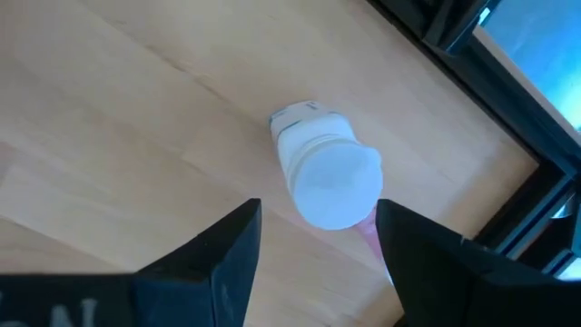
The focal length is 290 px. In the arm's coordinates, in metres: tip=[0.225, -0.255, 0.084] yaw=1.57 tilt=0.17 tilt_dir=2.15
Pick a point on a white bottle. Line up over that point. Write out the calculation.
White bottle: pixel (331, 166)
Going straight down, the gripper lands at: (310, 197)
Error right in the image ≈ 0.008 m
Error up in the image ≈ 0.013 m
Image right, in the arm's axes = (cos(yaw), sin(yaw)) = (cos(1.57), sin(1.57)) = (0.001, 1.000)
Image up, in the arm's axes = (-sin(yaw), cos(yaw)) = (-1.000, 0.001)
Move = error right · image right + error up · image up = 0.008 · (0.001, 1.000) + 0.013 · (-1.000, 0.001) = (-0.013, 0.008) m
Target = tip + move = (0.225, -0.255) + (-0.013, 0.008) = (0.212, -0.247) m
Length of the move = √((-0.013)² + 0.008²) = 0.015 m
Lined up before the move (within 0.02 m)? 0.015 < 0.02, so yes
